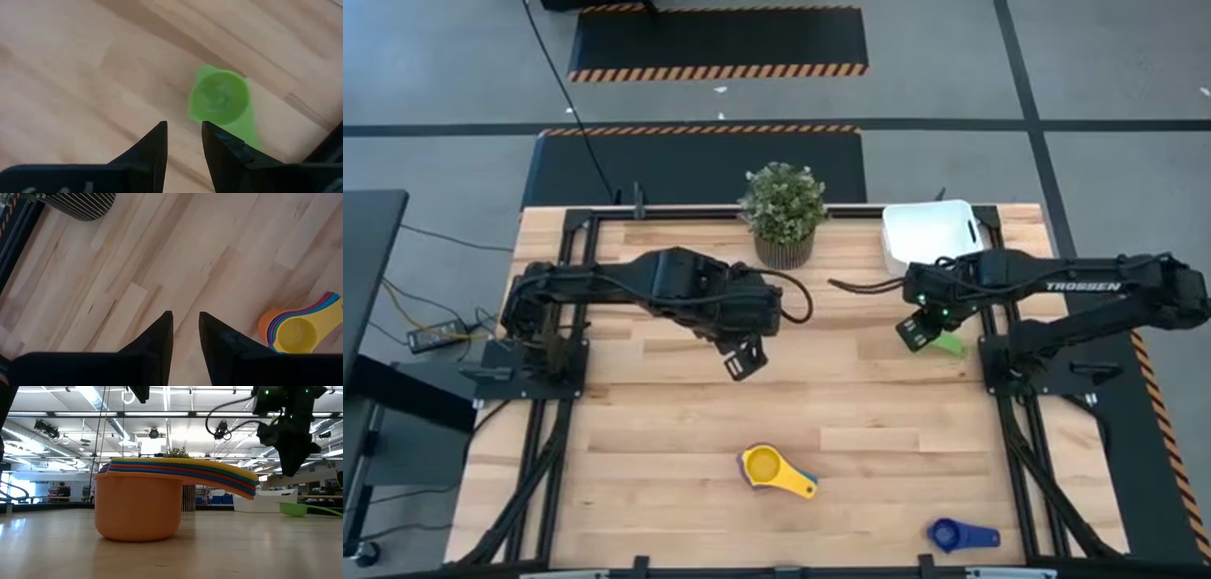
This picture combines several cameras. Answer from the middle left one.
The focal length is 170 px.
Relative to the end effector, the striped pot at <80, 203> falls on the left.
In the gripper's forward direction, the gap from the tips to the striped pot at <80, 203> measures 9.2 in.
